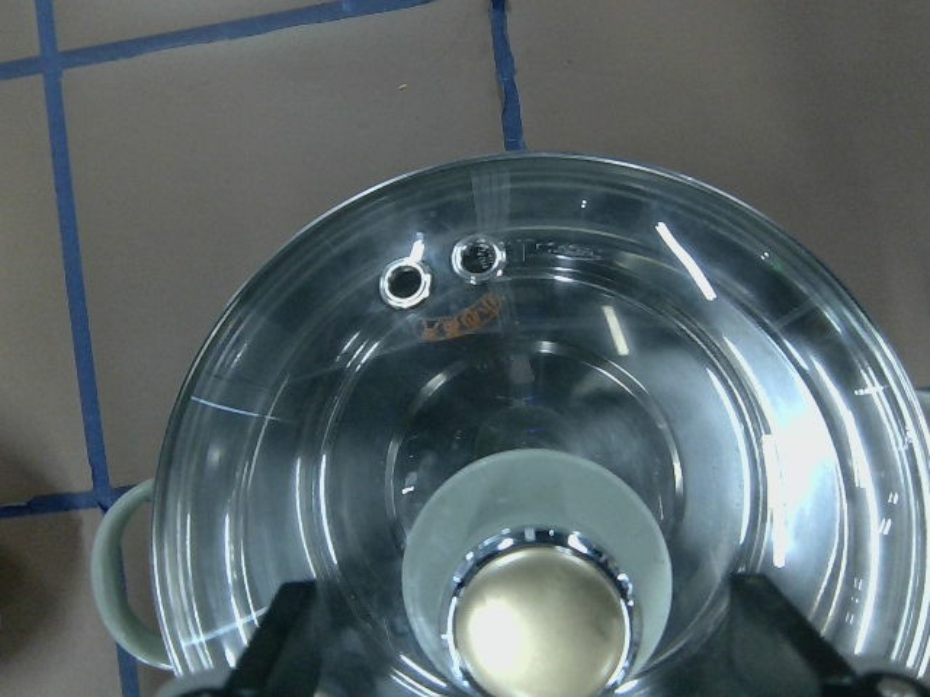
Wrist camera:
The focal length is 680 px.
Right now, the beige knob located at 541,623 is 15 millimeters from the gripper tips.
